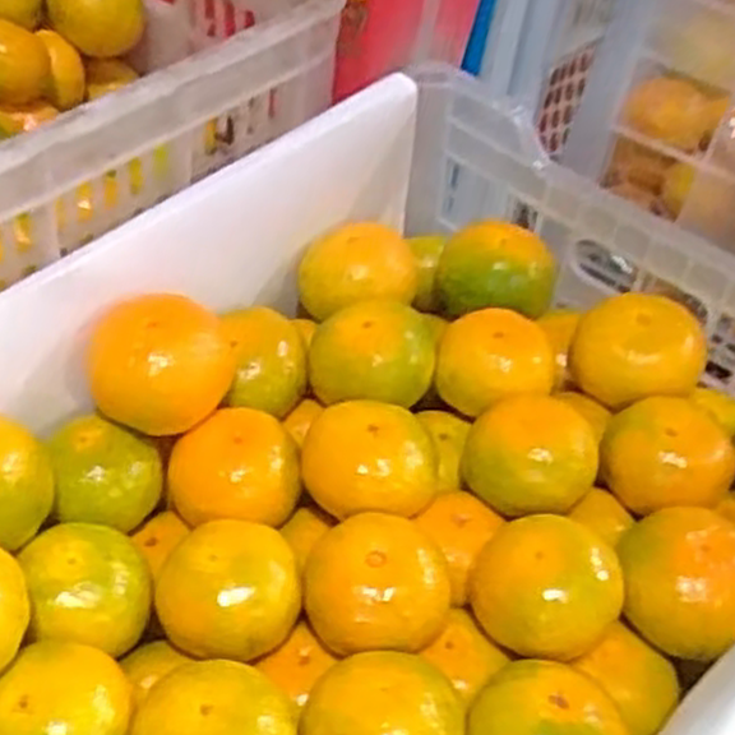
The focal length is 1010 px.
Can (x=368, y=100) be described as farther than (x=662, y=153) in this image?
No

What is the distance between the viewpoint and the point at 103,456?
1.512 feet

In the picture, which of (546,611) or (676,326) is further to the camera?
(676,326)

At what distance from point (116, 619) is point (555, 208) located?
0.342 meters

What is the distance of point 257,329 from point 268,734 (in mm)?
225

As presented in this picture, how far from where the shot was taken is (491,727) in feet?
1.265

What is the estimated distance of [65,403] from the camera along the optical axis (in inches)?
19.51

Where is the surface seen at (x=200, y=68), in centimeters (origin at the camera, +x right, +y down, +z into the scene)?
(-9.2, -16.4, 56.1)

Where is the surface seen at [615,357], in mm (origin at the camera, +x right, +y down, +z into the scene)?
(130, -5, 540)

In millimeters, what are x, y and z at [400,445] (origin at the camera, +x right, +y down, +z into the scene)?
(15, 37, 471)

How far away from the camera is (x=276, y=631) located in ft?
1.378

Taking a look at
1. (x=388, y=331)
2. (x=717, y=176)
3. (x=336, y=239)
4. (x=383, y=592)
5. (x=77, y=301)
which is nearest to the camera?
(x=383, y=592)

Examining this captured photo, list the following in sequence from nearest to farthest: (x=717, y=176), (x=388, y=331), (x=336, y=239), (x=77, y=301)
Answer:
(x=77, y=301)
(x=388, y=331)
(x=336, y=239)
(x=717, y=176)

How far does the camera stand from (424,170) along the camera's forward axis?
66.2cm

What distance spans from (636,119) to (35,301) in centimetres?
48.0

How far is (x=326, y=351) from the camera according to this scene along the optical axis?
0.516 meters

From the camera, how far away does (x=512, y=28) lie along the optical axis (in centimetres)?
65.0

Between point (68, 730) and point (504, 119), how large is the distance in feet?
1.401

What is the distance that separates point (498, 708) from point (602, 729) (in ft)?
0.133

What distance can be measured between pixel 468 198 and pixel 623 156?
0.171 meters

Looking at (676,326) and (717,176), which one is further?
(717,176)

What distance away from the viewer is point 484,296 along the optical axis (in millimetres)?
590

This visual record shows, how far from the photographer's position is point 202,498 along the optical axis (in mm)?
465
